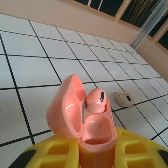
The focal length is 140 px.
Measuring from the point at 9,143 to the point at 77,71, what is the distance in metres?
0.247

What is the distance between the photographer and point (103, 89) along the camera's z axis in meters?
0.391

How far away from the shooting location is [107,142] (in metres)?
0.069

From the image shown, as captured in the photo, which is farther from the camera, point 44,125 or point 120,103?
point 120,103

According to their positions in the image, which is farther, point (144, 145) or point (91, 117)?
point (91, 117)

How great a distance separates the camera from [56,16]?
517 mm

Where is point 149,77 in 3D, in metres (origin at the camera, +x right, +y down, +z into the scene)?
(0.300, -0.028, 0.616)

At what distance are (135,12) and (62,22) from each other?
15.62 inches

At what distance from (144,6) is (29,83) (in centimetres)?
70.2

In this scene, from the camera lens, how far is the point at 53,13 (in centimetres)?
50.4

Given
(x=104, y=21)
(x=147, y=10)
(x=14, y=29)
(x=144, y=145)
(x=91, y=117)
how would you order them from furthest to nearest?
1. (x=147, y=10)
2. (x=104, y=21)
3. (x=14, y=29)
4. (x=91, y=117)
5. (x=144, y=145)

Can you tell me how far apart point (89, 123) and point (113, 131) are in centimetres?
1.5

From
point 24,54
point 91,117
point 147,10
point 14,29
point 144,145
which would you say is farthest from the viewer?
point 147,10

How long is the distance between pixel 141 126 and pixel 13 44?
1.262ft

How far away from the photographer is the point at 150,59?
0.807 m

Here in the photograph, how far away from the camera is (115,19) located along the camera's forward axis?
0.664 m

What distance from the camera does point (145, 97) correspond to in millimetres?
466

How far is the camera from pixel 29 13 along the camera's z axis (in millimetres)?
469

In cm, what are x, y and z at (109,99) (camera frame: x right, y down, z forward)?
(7.0, 4.1, 37.2)

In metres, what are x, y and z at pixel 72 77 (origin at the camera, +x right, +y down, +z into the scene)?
(-0.008, -0.004, 0.099)

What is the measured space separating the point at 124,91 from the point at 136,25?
1.692 feet

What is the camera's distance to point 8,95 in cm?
25.0
